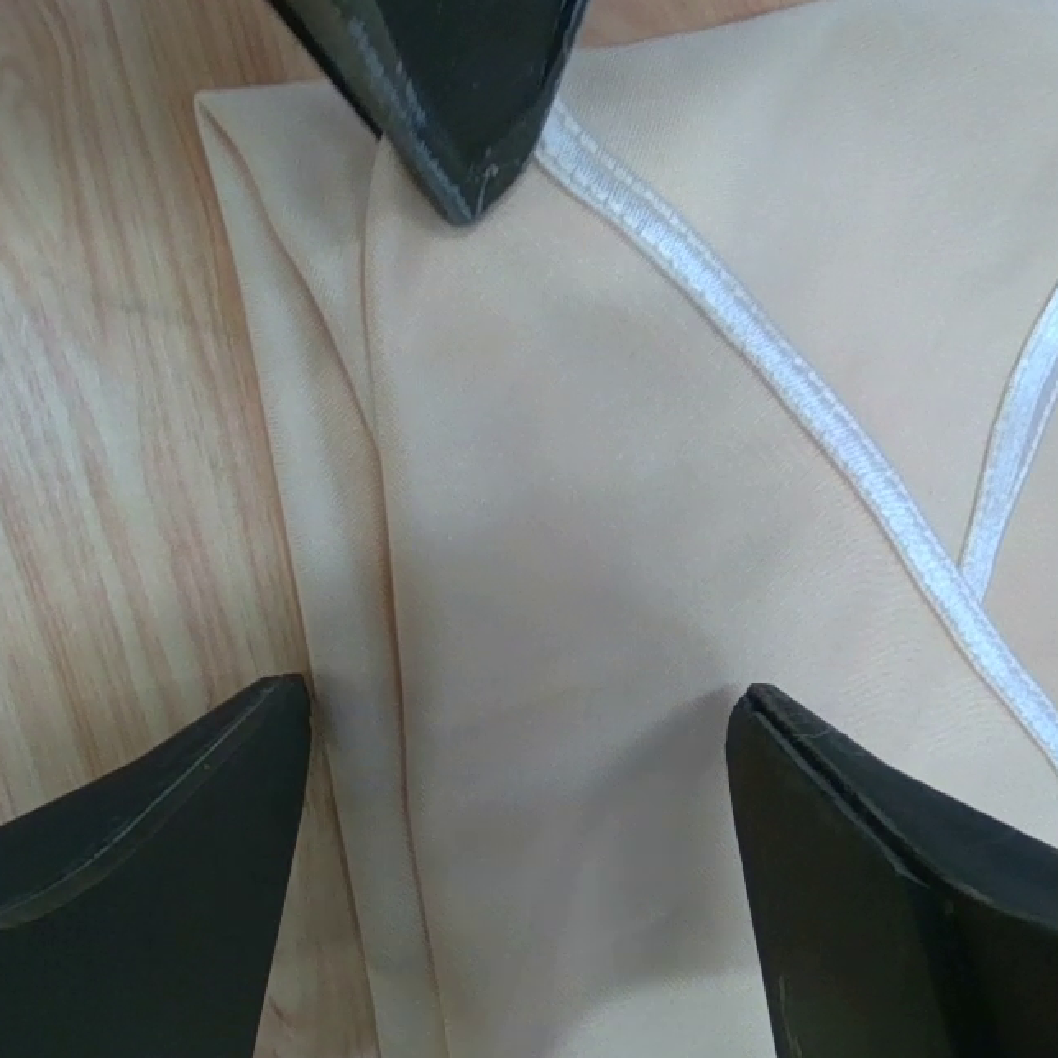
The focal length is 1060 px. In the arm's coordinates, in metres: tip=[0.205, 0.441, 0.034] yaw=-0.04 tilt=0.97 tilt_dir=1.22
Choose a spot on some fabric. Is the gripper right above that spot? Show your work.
Fabric: at (935, 396)
Where the gripper would land: (488, 704)
Gap right in the picture ≈ 0.094 m
Gap up in the picture ≈ 0.054 m
Picture right, in the arm's axes = (cos(yaw), sin(yaw)) = (cos(-0.04), sin(-0.04)) = (0.999, -0.040)
Picture up, in the arm's axes = (-sin(yaw), cos(yaw)) = (0.040, 0.999)
Move = gap right × picture right + gap up × picture up = 0.094 × (0.999, -0.040) + 0.054 × (0.040, 0.999) = (0.096, 0.050) m
Goal = tip + move = (0.205, 0.441) + (0.096, 0.050) = (0.301, 0.491) m
Length of the move = √(0.096² + 0.050²) = 0.108 m
Lined up (within 0.02 m)? 0.108 ≥ 0.02, so no
